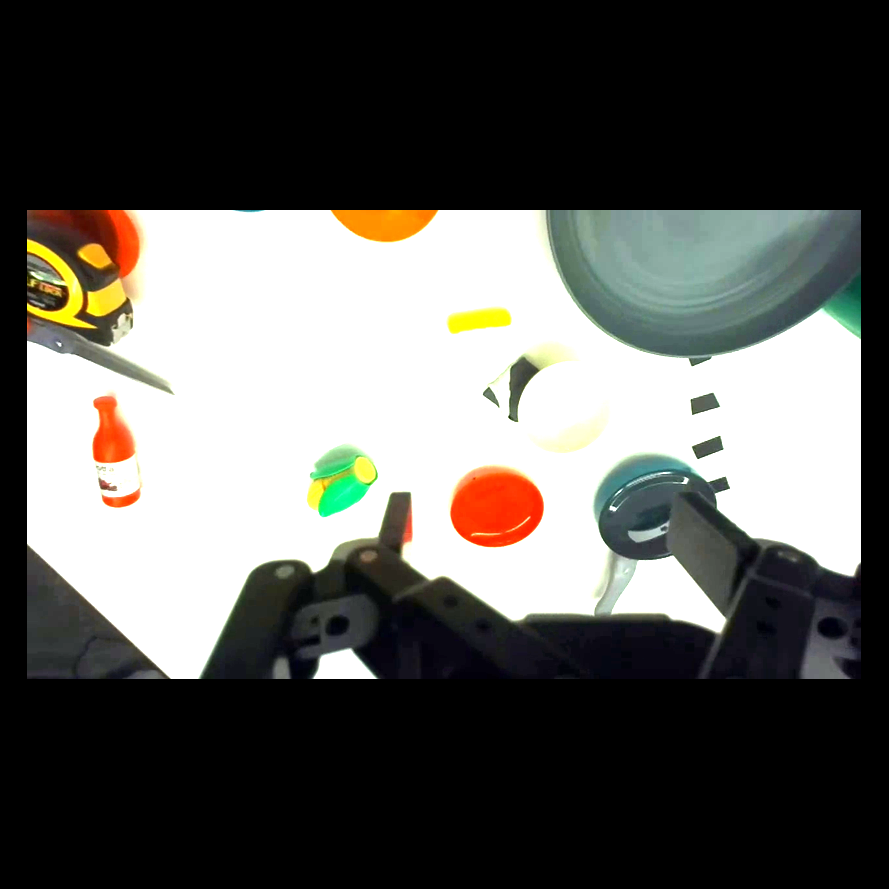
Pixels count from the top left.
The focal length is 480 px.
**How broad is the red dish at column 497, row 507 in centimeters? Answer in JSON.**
{"value_cm": 10}

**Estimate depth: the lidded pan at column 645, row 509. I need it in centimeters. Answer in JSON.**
{"value_cm": 47}

